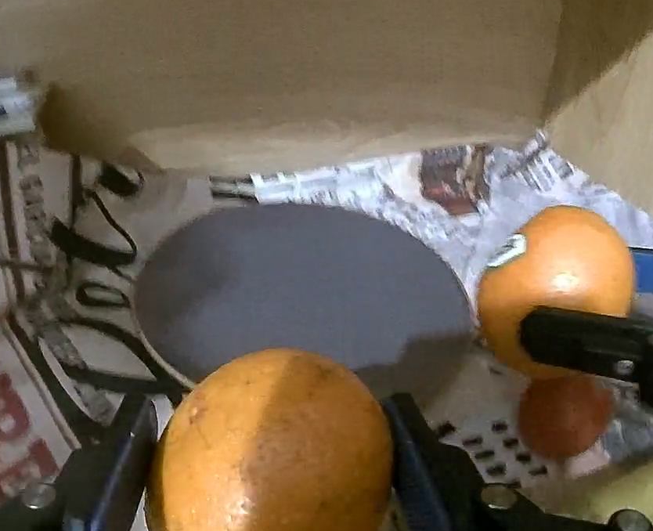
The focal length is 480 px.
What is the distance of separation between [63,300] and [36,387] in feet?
0.27

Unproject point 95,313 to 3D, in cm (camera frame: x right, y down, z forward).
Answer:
(-13.6, 2.8, 26.1)

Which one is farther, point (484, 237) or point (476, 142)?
point (476, 142)

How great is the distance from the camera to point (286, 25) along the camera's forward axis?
341mm

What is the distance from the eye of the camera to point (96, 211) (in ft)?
0.91

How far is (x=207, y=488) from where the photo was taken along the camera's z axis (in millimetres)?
81

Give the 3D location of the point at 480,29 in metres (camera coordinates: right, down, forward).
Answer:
(0.154, -0.227, 0.411)

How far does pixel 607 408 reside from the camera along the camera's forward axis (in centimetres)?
19.8

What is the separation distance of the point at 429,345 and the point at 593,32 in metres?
0.40

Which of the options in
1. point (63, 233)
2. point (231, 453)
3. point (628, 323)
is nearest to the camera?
point (231, 453)

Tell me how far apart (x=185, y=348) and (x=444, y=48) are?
35.4cm

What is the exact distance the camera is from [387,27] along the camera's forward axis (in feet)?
1.23

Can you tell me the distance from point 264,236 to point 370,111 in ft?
0.56

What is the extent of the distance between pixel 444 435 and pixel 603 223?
0.13m

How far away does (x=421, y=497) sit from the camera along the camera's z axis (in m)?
0.08

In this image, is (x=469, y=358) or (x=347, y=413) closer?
(x=347, y=413)

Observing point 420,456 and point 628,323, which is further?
point 628,323

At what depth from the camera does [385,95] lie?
41.4 cm

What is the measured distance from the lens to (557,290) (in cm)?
14.3

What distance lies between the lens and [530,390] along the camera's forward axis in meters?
0.21

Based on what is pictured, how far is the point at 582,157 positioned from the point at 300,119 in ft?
1.02

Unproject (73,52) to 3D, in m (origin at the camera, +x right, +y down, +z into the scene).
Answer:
(-0.173, -0.154, 0.282)

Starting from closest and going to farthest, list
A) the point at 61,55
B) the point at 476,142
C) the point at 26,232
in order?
1. the point at 26,232
2. the point at 61,55
3. the point at 476,142
